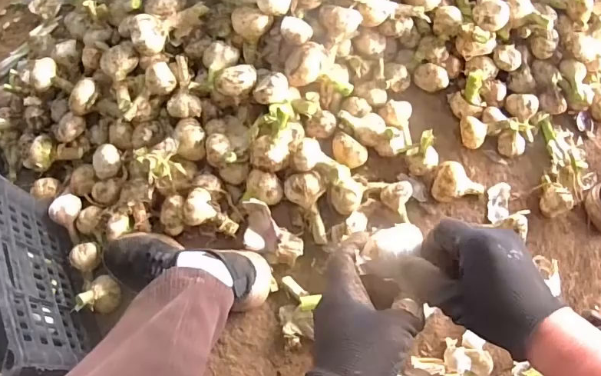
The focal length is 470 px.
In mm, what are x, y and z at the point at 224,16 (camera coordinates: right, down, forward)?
(-117, -266, 686)

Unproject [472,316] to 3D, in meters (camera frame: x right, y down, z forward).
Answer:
(0.121, 0.088, 0.309)

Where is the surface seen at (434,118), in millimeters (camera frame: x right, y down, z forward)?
(206, -116, 726)

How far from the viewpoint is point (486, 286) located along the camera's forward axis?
307 mm

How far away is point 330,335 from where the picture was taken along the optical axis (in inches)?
13.02

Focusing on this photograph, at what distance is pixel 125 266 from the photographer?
2.166 feet

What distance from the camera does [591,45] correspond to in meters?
0.646

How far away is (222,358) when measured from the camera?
62.0 cm

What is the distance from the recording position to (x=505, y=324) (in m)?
0.299

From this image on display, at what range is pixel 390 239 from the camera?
37.0cm

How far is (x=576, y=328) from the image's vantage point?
28.7cm

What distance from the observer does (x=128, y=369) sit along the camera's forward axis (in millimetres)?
412
